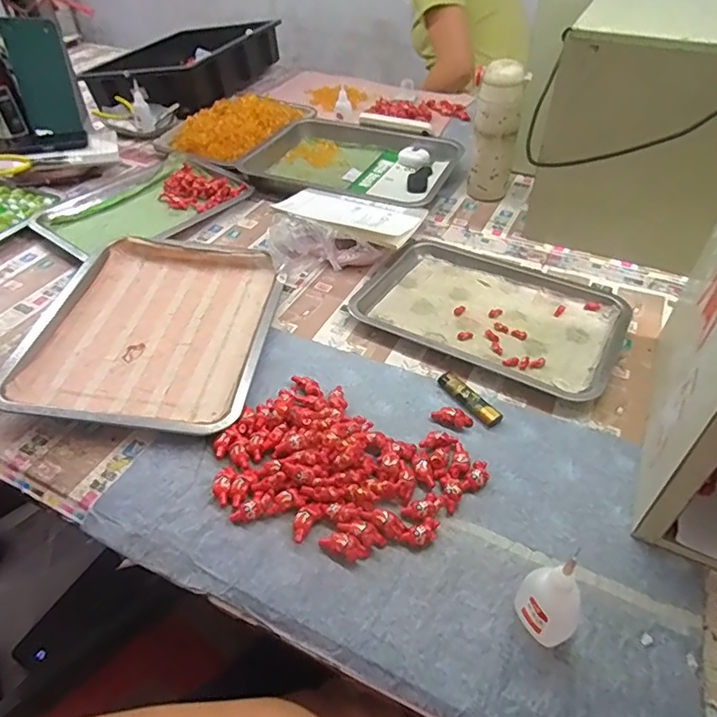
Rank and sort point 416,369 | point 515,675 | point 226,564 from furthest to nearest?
point 416,369
point 226,564
point 515,675

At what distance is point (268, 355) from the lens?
0.615 metres

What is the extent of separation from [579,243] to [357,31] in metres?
1.980

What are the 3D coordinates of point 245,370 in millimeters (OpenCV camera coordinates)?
(-124, 13, 581)

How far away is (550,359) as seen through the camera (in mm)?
610

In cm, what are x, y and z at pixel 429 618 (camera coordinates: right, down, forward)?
(5.5, 20.1, 40.8)

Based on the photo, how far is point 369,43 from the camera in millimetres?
2321

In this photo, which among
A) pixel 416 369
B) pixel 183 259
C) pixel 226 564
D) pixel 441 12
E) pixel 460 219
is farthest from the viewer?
pixel 441 12

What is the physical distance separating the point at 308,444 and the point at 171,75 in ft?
3.056

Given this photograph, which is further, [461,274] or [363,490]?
[461,274]

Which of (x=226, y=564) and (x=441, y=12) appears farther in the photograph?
(x=441, y=12)

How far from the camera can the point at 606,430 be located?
1.769 ft

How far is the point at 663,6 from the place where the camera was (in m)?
0.688

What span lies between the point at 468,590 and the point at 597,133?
22.58 inches

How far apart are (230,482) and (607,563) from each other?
0.332 meters

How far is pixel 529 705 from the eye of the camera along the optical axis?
36.6 cm

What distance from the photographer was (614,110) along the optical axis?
64.6 centimetres

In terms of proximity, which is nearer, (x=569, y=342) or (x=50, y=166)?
(x=569, y=342)

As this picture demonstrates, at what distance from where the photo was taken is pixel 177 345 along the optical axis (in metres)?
0.623

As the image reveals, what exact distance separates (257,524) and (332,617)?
104mm

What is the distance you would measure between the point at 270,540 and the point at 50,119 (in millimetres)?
974

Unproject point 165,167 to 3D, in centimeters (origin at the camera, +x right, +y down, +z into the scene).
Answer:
(-34.3, -34.0, 93.5)

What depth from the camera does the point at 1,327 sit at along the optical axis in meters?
0.660
